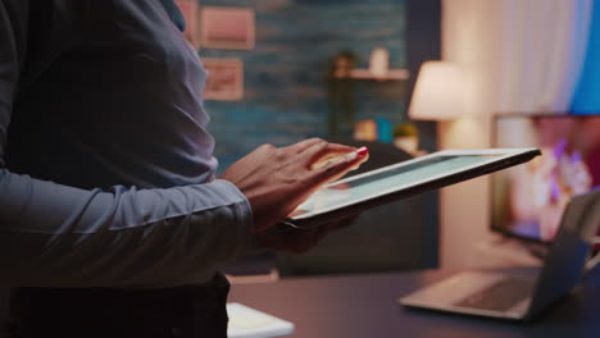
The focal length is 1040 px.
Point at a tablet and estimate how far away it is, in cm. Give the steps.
Pixel: (401, 182)
Edge pixels: (283, 223), (535, 149)
Apparent span = √((535 - 283)² + (223 - 149)²) = 263 px
Real span ≈ 25.3 cm
Depth = focal length · real span / apparent span = 1040 · 25.3 / 263 = 100.0 cm
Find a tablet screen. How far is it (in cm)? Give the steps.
Pixel: (387, 182)
Edge pixels: (292, 213), (505, 154)
Apparent span = √((505 - 292)² + (213 - 154)²) = 221 px
Real span ≈ 22.3 cm
Depth = focal length · real span / apparent span = 1040 · 22.3 / 221 = 104.9 cm
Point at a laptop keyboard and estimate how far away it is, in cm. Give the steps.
Pixel: (499, 295)
Edge pixels: (455, 305), (532, 286)
Apparent span = √((532 - 455)² + (305 - 286)²) = 79 px
Real span ≈ 10.6 cm
Depth = focal length · real span / apparent span = 1040 · 10.6 / 79 = 139.5 cm
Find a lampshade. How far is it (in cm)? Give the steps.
Pixel: (437, 92)
Edge pixels: (426, 119), (450, 63)
Apparent span = √((450 - 426)² + (119 - 63)²) = 61 px
Real span ≈ 21.3 cm
Depth = focal length · real span / apparent span = 1040 · 21.3 / 61 = 363.1 cm
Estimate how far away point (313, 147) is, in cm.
96.4
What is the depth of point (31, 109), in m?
0.95
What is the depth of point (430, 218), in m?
4.10
